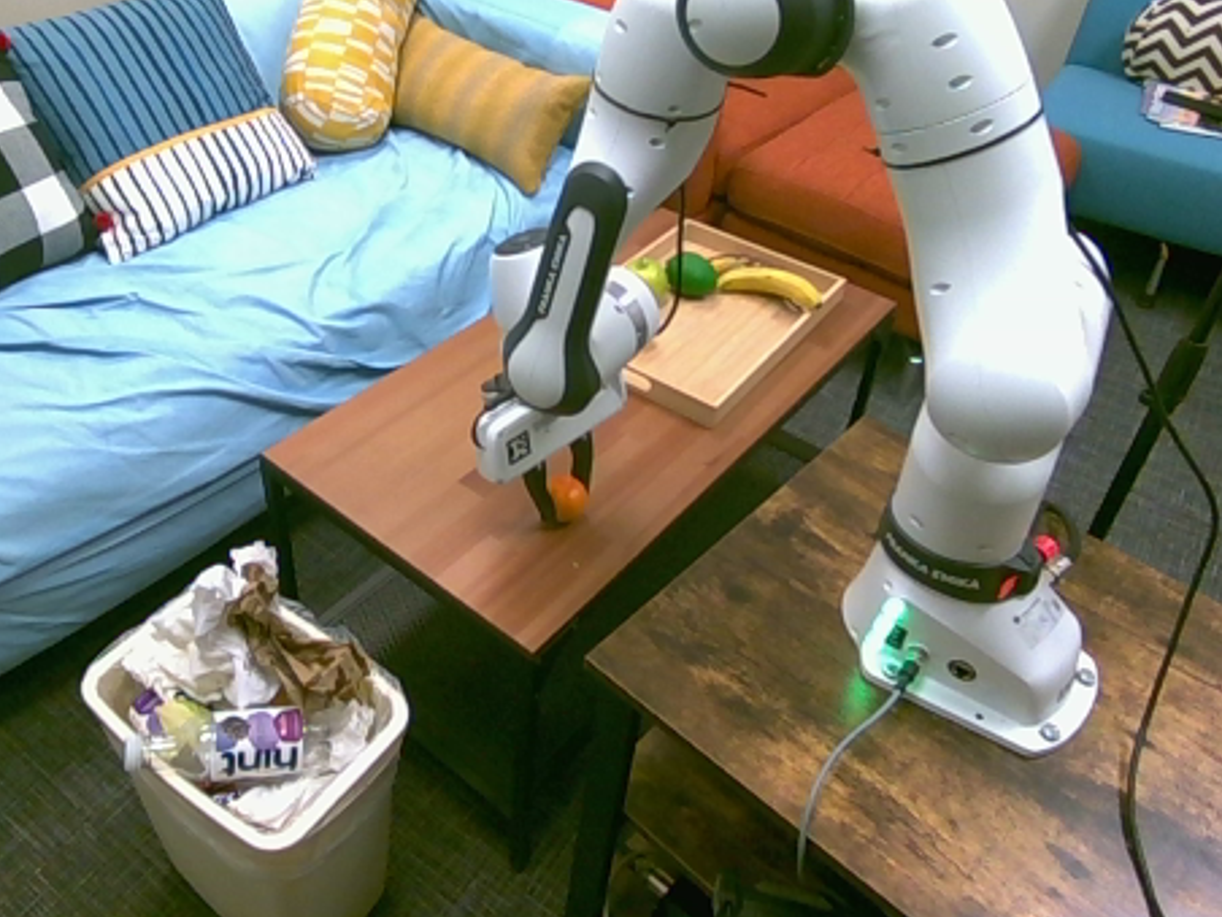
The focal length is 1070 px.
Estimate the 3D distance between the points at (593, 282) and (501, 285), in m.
0.167
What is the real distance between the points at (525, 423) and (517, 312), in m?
0.132
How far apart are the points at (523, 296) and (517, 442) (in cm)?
17.1
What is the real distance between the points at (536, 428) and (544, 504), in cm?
10.3
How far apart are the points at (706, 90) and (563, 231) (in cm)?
16.8
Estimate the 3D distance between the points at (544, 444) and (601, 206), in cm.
35.2
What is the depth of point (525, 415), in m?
1.146
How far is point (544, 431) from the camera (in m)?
1.171
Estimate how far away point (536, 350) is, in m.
0.990
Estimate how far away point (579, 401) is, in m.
0.996
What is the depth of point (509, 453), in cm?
114.6
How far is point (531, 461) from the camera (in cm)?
117.0
